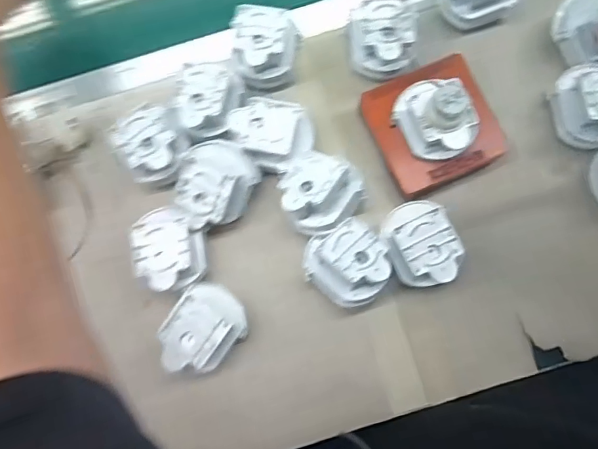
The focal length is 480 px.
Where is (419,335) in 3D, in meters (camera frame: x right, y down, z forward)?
(0.106, 0.097, 0.417)

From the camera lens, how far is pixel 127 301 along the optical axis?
0.436 meters

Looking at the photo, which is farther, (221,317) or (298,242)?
(298,242)

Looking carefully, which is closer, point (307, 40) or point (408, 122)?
point (408, 122)

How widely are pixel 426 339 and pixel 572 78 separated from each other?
0.258 meters

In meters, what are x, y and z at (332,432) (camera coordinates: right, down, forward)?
(0.027, 0.167, 0.382)

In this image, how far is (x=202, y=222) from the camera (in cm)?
39.4

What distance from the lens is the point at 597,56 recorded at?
1.298 ft

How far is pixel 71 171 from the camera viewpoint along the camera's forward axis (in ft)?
1.417

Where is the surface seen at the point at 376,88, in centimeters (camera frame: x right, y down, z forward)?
(6.7, -11.9, 41.7)

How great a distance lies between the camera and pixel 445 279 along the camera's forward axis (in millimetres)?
372

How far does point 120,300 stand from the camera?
1.427 ft

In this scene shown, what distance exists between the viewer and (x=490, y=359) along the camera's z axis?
1.338 feet

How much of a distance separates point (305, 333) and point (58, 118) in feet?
0.961

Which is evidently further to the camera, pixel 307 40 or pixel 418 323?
pixel 307 40

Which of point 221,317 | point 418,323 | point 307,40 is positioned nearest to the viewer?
point 221,317

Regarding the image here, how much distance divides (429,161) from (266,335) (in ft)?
0.672

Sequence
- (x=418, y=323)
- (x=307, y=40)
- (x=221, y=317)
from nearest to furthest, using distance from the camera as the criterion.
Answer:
(x=221, y=317), (x=418, y=323), (x=307, y=40)

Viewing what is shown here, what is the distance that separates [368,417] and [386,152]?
22.5cm

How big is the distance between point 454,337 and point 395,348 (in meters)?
0.054

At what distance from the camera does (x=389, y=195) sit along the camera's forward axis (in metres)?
0.435

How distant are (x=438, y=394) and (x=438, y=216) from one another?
15.3 cm

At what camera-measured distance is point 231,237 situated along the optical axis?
17.02 inches
